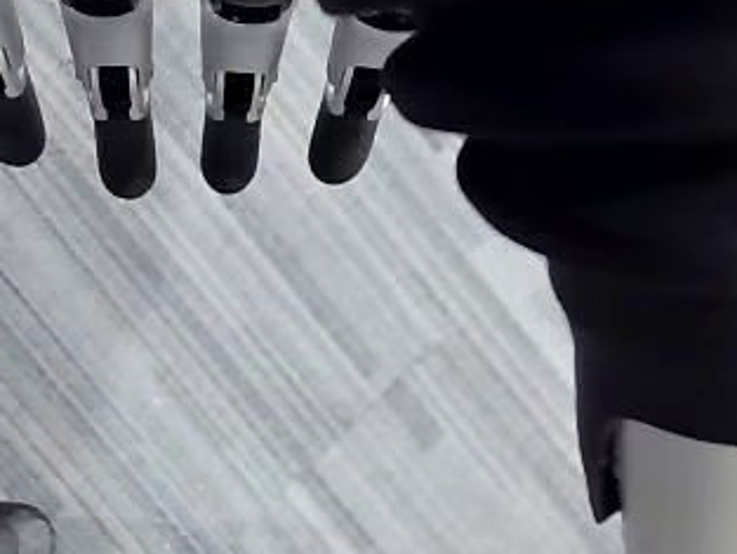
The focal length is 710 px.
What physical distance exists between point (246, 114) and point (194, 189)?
0.418 metres

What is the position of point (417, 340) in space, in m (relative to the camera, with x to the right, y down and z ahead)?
(0.041, 0.056, 0.637)

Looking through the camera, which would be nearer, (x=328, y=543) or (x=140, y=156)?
(x=140, y=156)

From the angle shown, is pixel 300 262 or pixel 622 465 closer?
pixel 622 465

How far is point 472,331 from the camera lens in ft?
2.161

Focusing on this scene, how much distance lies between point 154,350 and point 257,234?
12.9cm

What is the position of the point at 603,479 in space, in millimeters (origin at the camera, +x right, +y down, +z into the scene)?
(27, 24, 88)

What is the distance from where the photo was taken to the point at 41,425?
0.503 metres

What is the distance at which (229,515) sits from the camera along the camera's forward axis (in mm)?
552

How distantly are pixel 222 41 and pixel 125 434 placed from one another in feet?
1.466

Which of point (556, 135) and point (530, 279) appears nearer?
point (556, 135)

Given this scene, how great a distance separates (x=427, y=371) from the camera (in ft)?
2.088

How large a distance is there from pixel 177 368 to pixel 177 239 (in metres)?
0.105

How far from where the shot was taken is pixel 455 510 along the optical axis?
2.071ft

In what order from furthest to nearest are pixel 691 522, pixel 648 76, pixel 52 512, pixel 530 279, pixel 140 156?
pixel 530 279 → pixel 52 512 → pixel 140 156 → pixel 691 522 → pixel 648 76

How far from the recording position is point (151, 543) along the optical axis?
0.525 meters

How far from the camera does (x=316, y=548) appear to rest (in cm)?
57.8

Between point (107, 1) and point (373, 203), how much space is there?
20.20 inches

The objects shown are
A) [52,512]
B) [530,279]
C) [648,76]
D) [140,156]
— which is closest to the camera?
[648,76]

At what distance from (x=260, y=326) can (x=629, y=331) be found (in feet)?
1.719

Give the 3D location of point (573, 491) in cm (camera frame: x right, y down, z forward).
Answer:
(18.2, 19.4, 68.2)

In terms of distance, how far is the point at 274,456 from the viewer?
0.573 metres

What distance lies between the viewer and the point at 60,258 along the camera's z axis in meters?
0.522
